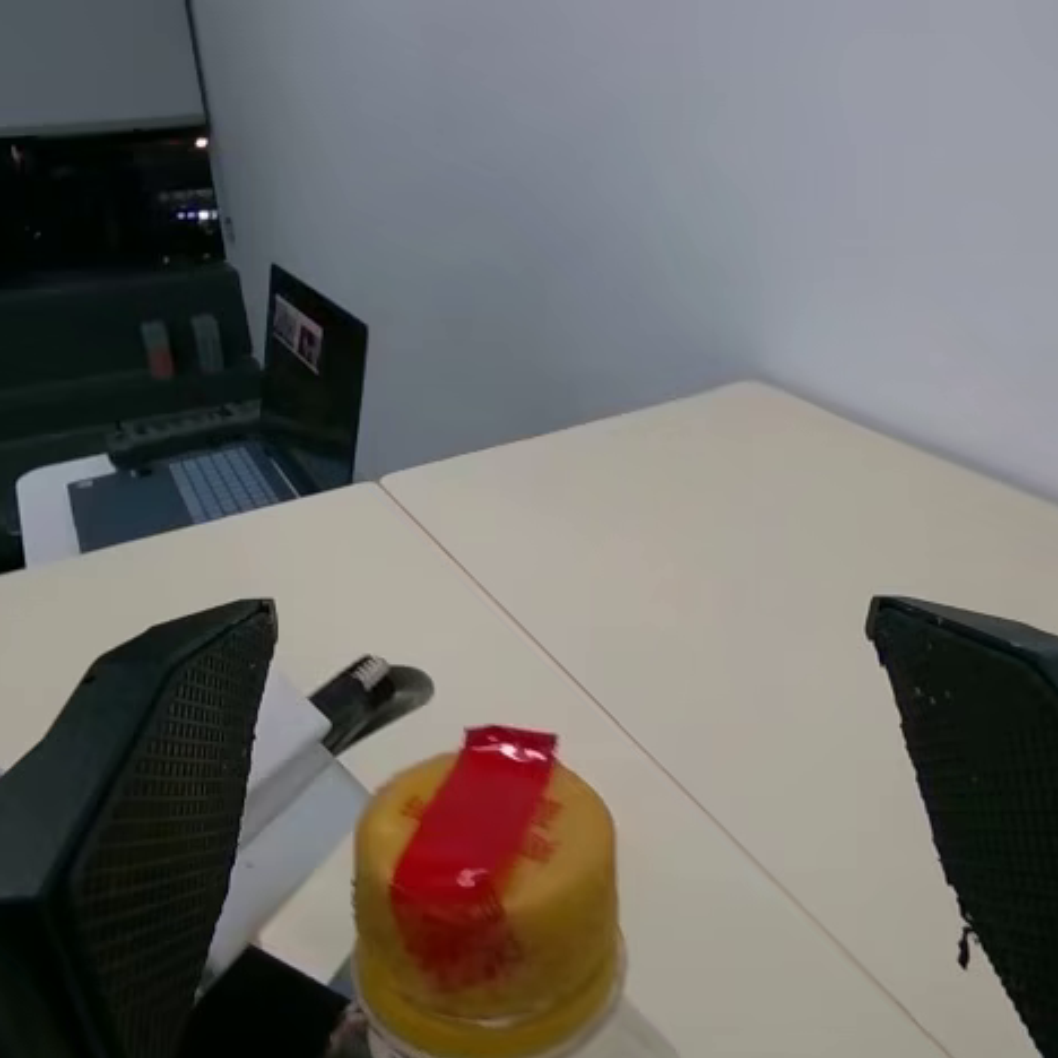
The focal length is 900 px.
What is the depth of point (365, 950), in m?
0.114
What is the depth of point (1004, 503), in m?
0.607
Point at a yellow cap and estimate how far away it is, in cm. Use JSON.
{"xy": [557, 982], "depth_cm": 10.2}
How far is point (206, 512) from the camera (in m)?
0.887
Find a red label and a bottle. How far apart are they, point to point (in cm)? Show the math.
Red label: pixel (466, 842), depth: about 10.5 cm
Bottle: pixel (487, 950), depth: about 10.0 cm
Gap in the image plane: about 1.1 cm
Depth gap = 10.5 - 10.0 = 0.5 cm
Total distance = sqrt(gap in the image plane^2 + depth gap^2) = sqrt(1.1^2 + 0.5^2) = 1.2 cm
